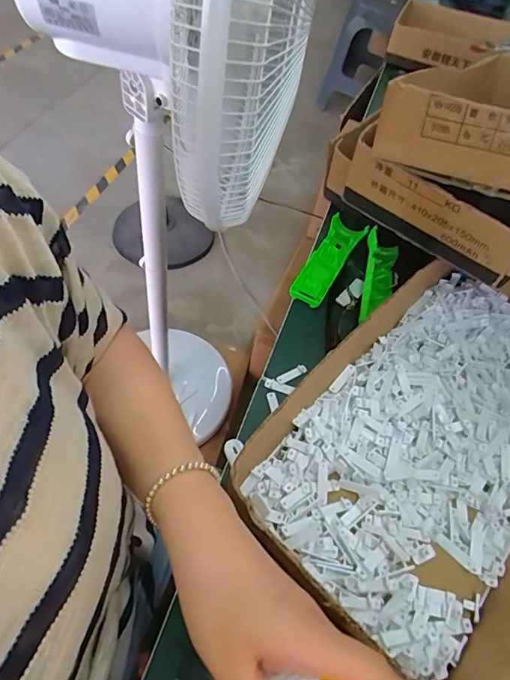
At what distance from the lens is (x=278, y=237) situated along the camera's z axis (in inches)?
61.95

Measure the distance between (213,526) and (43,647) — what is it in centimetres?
10.4

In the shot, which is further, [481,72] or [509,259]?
[481,72]

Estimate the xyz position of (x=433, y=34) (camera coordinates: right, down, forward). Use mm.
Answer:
(372, -635, 885)

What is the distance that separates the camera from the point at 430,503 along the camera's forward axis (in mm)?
399

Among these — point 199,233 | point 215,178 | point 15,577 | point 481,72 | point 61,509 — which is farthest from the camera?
point 199,233

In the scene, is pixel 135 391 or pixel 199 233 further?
pixel 199 233

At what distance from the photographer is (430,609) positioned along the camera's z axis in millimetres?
349

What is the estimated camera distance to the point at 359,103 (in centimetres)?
124.5

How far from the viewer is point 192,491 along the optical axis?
28.8 centimetres

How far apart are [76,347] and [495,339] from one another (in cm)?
44.7

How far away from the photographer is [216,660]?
239 mm

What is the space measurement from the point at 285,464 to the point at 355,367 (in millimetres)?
126

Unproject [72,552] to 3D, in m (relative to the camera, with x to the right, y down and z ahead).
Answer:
(-0.090, 0.104, 0.217)

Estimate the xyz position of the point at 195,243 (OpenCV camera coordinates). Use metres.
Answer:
(-0.206, -0.338, 1.503)

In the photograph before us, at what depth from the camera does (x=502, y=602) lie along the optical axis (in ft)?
1.140

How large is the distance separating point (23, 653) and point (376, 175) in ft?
1.599

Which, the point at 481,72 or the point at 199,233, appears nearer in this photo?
the point at 481,72

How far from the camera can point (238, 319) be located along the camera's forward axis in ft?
4.707

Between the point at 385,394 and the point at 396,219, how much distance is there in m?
0.203

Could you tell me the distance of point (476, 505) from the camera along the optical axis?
41.1 centimetres

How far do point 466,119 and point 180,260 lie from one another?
120.0 centimetres

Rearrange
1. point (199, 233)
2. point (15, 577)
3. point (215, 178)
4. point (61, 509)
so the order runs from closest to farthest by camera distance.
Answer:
point (15, 577) → point (61, 509) → point (215, 178) → point (199, 233)
